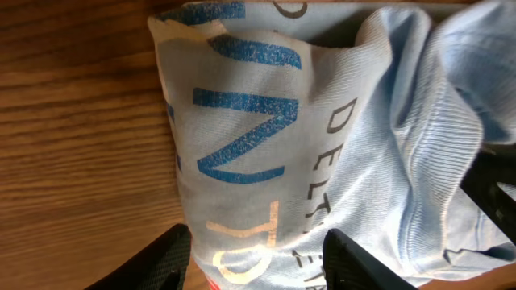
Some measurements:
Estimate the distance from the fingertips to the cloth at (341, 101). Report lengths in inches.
2.2 in
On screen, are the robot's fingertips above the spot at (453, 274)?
yes
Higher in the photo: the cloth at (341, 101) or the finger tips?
the cloth at (341, 101)
